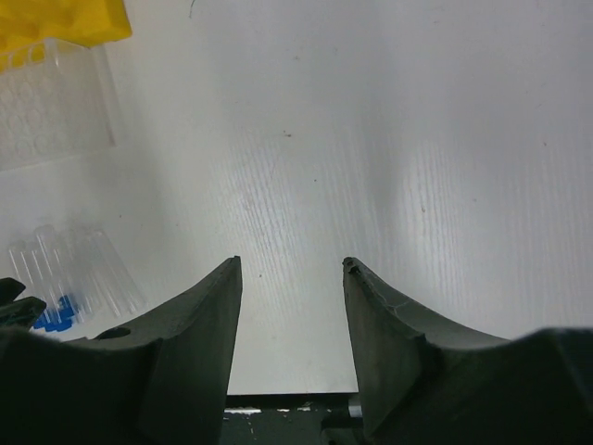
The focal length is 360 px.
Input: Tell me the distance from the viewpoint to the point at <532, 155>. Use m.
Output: approx. 0.223 m
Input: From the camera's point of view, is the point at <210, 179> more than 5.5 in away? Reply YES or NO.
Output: YES
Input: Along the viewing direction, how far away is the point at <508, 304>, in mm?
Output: approx. 247 mm
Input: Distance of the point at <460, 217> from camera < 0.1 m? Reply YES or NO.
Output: NO
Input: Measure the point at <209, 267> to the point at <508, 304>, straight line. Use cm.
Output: approx. 22.2 cm
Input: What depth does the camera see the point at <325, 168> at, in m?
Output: approx. 0.254 m
